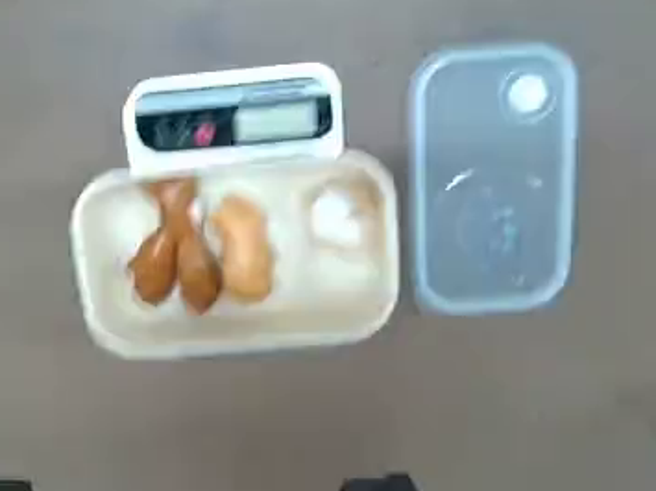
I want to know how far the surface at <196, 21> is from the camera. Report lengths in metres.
0.490

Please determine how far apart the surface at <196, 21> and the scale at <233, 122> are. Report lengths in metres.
0.075

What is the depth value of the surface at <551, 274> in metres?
0.558

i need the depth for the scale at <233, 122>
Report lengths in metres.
0.494

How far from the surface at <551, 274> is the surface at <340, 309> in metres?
0.172

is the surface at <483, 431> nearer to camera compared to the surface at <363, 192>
no

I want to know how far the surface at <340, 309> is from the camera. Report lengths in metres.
0.491

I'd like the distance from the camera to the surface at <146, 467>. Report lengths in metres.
0.572

